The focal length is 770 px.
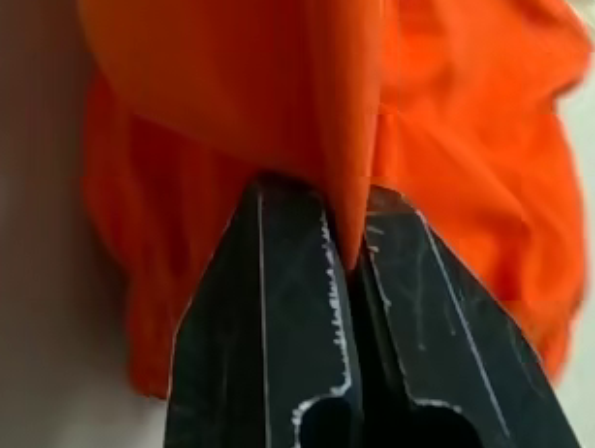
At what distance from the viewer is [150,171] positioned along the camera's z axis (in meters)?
0.110

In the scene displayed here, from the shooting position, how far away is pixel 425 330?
2.58 inches

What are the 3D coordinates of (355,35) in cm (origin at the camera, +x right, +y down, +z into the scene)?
(0.6, -1.8, 7.4)

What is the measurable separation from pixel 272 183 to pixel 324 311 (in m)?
0.017

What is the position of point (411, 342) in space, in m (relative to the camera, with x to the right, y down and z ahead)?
(0.009, 0.010, 0.065)

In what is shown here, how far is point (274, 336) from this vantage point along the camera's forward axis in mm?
63

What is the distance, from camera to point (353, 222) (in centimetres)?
7.4

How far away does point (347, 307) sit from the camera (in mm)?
66

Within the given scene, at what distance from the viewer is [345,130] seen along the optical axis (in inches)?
2.95

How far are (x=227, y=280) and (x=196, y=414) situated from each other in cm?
1.3

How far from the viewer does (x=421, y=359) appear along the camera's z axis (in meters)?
0.063

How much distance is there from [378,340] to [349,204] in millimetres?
15

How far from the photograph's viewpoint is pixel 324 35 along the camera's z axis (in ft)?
0.242

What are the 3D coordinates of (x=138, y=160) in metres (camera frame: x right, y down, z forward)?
(-0.023, -0.009, 0.110)

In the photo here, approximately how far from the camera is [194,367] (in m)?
0.064
